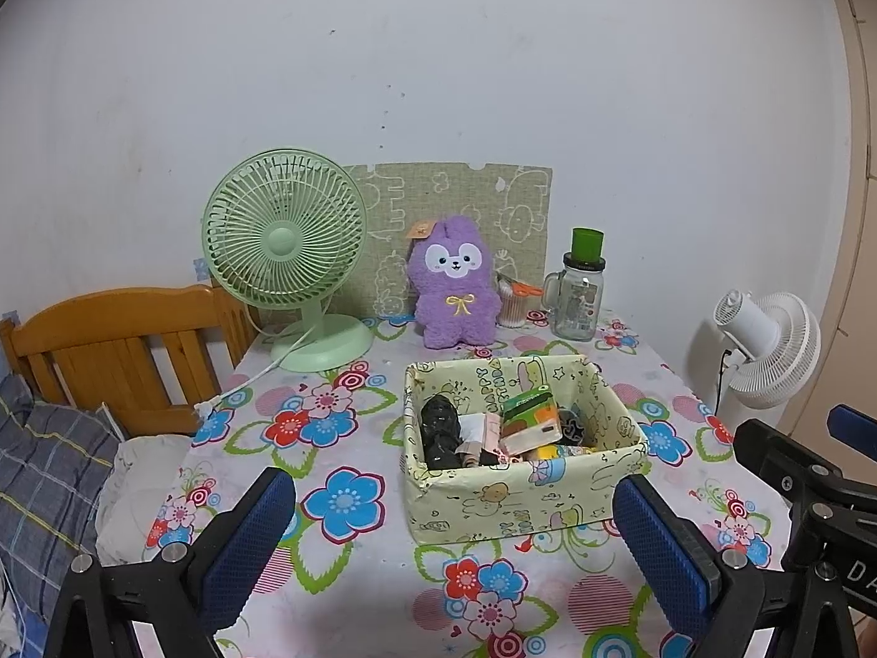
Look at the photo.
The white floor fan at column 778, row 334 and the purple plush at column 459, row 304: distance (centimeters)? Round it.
72 centimeters.
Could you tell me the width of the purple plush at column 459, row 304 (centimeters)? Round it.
12 centimeters.
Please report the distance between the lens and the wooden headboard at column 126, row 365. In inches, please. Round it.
26 inches.
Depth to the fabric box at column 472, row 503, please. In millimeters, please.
273 millimeters.
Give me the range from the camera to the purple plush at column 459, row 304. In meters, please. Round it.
0.59 meters.
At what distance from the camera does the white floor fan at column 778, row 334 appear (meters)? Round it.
0.62 meters.
